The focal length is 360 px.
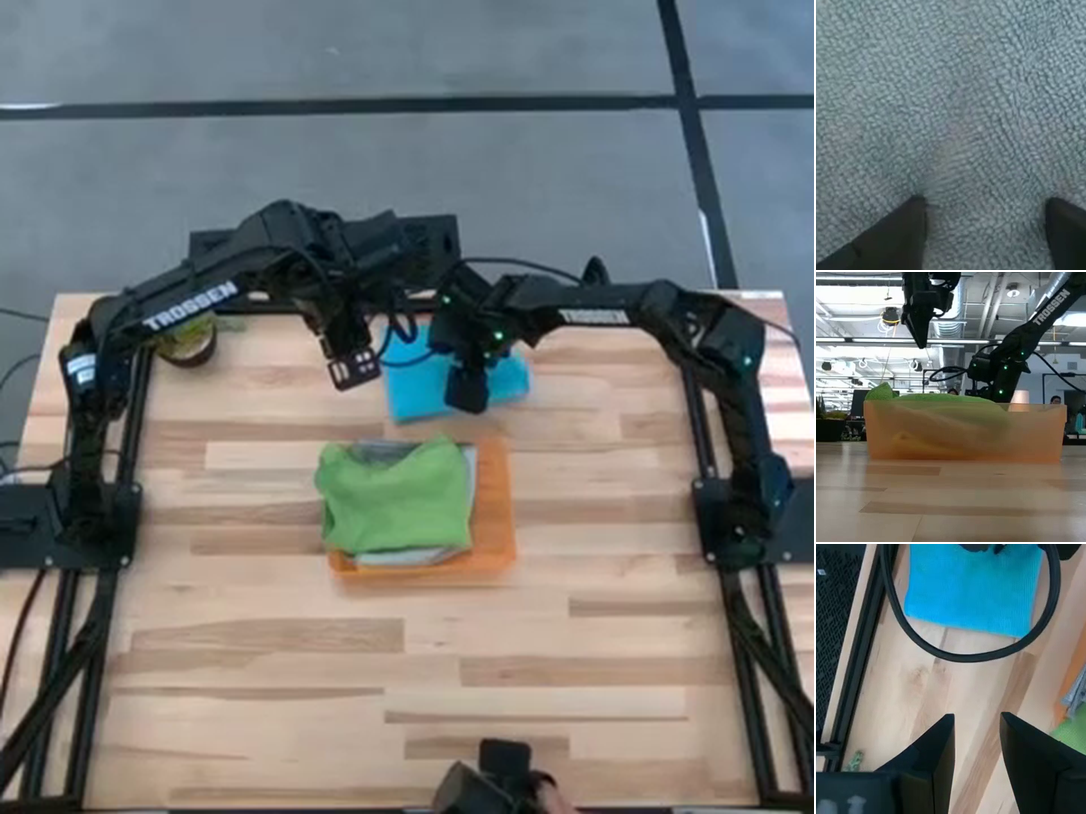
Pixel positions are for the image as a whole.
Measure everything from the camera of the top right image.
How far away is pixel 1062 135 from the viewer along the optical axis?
108 mm

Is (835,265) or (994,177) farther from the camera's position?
(994,177)

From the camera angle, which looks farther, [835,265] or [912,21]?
[912,21]

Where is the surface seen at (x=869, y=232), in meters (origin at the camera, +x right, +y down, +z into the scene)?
(-0.018, 0.021, 0.079)

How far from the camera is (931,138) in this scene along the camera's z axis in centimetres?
10.7

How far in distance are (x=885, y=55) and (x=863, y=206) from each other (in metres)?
0.04

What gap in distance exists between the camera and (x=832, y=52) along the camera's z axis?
10.6 cm

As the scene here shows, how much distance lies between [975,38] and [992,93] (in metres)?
0.02

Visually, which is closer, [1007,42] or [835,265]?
[835,265]

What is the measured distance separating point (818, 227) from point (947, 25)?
7.0 centimetres

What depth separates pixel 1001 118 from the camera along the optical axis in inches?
4.24

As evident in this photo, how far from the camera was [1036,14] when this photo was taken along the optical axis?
0.358ft

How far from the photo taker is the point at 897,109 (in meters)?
0.11

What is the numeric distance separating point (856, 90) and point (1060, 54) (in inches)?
2.41

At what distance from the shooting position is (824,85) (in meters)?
0.11

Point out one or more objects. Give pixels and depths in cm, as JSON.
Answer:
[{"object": "blue towel", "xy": [961, 69], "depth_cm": 10.8}]

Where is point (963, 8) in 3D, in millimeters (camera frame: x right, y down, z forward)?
(4, -37, 108)

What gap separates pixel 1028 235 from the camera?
10.7 cm
